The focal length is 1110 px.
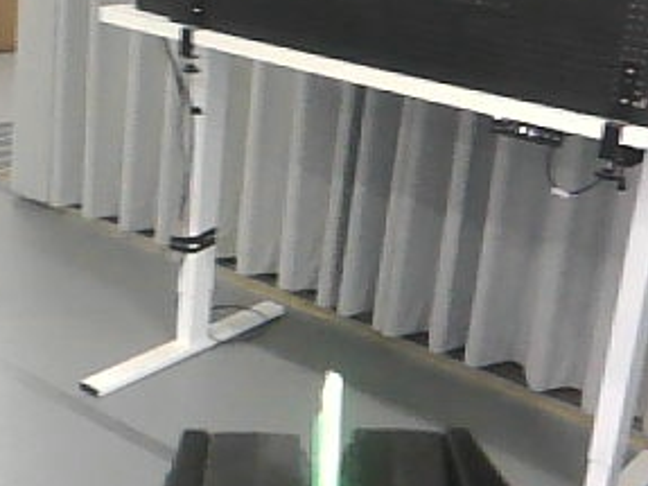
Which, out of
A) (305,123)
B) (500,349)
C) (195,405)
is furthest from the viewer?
(305,123)

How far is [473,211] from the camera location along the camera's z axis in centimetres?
255.4

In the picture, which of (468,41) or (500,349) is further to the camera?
(500,349)

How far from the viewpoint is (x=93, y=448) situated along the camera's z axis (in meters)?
2.19

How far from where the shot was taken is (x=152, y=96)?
3.12 meters

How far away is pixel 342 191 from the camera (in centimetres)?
274.2

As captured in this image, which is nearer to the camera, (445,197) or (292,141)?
(445,197)

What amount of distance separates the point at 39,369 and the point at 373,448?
2.45 meters

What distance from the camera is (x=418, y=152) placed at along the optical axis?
2.59 metres

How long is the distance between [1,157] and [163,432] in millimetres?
1903

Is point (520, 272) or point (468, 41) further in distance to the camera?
point (520, 272)

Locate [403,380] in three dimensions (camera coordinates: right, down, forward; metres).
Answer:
(0.181, 0.318, 2.570)

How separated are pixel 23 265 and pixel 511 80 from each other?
1.70 meters

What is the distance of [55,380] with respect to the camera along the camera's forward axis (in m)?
2.42

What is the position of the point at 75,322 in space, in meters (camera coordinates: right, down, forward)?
(-0.601, 0.192, 2.705)

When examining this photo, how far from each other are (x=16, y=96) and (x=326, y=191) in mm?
1170

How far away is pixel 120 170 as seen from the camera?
3.26 metres

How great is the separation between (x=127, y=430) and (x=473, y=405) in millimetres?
766

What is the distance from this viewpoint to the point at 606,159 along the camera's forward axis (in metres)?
1.64

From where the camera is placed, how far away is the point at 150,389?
2.43m

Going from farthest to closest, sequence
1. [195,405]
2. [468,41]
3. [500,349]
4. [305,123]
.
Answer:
[305,123]
[500,349]
[195,405]
[468,41]

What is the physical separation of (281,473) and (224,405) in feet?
7.59

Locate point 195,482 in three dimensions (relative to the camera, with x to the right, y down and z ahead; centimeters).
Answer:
(-1.3, 2.4, 11.3)
